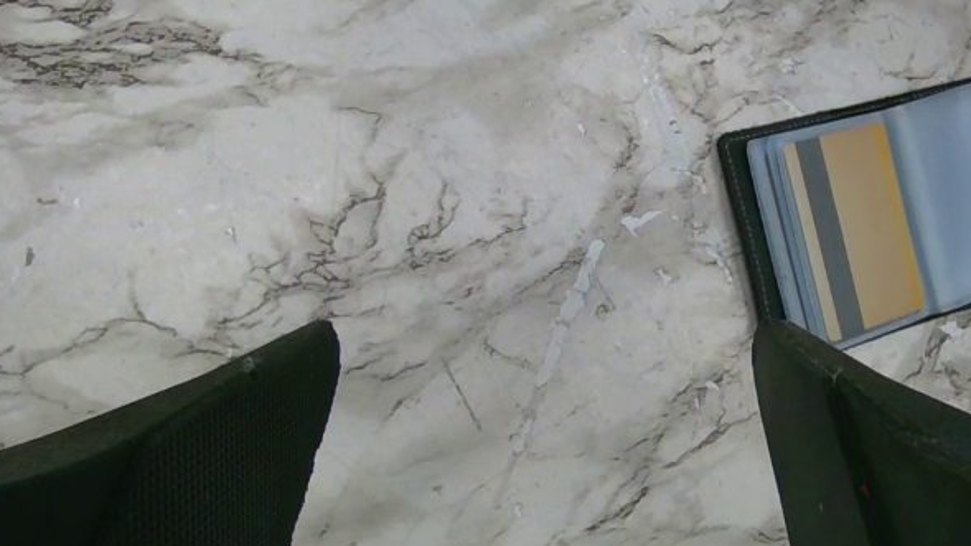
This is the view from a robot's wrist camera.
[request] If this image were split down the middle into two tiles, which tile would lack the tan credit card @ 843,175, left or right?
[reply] Left.
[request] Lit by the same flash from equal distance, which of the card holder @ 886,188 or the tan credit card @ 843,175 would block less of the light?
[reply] The tan credit card.
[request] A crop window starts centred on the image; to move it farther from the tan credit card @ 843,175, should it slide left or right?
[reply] Left.
